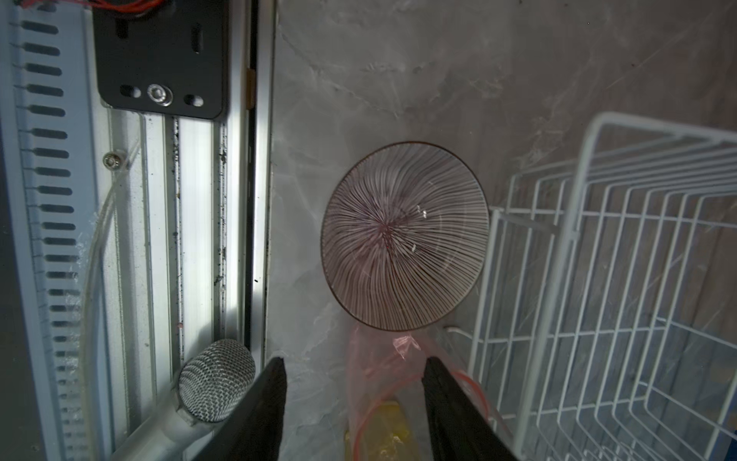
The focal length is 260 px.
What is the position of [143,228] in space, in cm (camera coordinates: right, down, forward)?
(-15.1, 0.4, 18.1)

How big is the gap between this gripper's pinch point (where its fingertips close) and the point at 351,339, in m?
0.14

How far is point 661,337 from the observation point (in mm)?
319

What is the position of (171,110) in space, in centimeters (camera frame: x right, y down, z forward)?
(-12.2, -6.8, 16.7)

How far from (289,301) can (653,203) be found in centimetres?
38.5

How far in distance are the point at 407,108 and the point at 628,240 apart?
0.920 feet

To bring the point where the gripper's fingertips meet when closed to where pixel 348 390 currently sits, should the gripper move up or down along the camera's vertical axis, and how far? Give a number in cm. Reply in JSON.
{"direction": "down", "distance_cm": 9.1}

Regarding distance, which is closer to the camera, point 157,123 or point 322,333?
point 157,123

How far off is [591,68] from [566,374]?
0.29 metres

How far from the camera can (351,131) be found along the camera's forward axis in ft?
0.65

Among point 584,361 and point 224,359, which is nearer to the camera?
point 224,359

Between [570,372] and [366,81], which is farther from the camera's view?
[570,372]

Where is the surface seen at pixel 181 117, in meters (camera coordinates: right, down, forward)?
(-0.120, -0.066, 0.174)

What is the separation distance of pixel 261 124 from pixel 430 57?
0.14 m

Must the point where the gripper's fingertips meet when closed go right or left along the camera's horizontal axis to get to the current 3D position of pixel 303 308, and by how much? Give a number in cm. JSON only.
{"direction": "left", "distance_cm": 4.6}

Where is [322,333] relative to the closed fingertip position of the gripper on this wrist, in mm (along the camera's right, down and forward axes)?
(-31, 38, 128)

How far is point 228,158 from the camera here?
18.7 cm

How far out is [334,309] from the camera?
221mm

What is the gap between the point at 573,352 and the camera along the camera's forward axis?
0.28 meters

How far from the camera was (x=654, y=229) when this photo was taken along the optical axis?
0.929ft

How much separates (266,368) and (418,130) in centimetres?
18.7

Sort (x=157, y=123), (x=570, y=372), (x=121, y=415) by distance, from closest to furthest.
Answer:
(x=157, y=123), (x=121, y=415), (x=570, y=372)

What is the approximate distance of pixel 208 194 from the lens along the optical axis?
188 millimetres

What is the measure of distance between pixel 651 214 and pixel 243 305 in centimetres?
42.0

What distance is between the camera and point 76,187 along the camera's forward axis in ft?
0.55

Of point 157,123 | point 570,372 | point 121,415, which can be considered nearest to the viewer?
point 157,123

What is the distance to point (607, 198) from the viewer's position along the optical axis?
26.1cm
